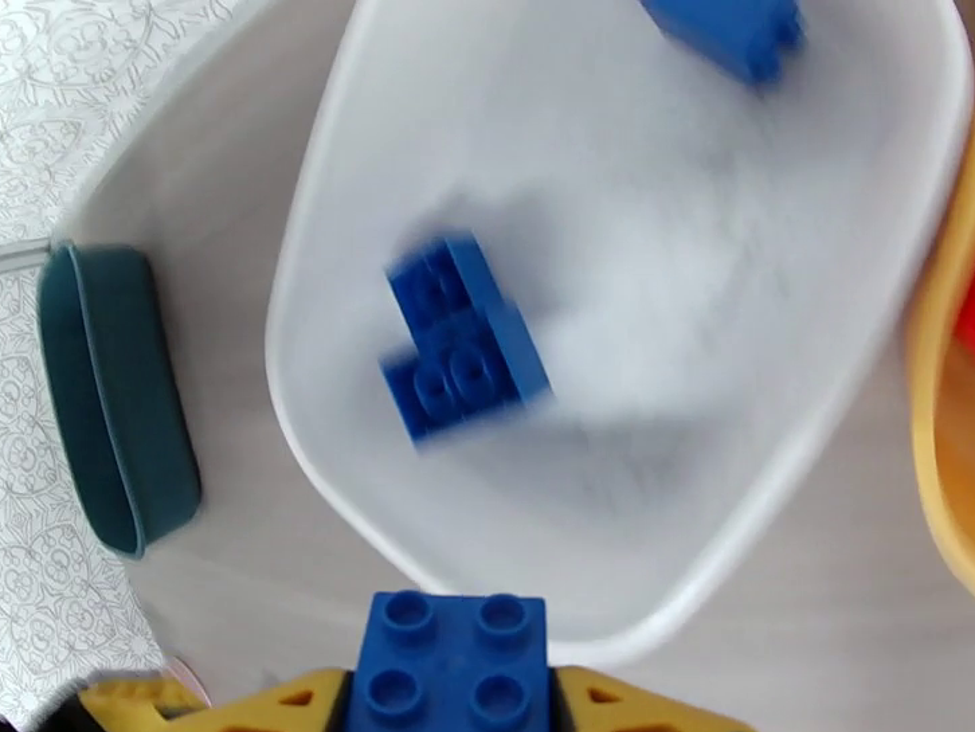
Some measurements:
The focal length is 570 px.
When the square blue brick at (x=454, y=670) is pulled away from the blue lego at (x=740, y=35), which side of the square blue brick at (x=454, y=670) goes first, right or left?
(a) right (b) left
-> (b)
If x increases rightward in the image, is the image x of the blue lego at (x=740, y=35) minus the image x of the square blue brick at (x=454, y=670) positive or negative?
(a) negative (b) positive
-> (b)
If this photo were flipped upside down, would the square blue brick at (x=454, y=670) appear below the blue lego at (x=740, y=35)?
(a) yes (b) no
-> (b)
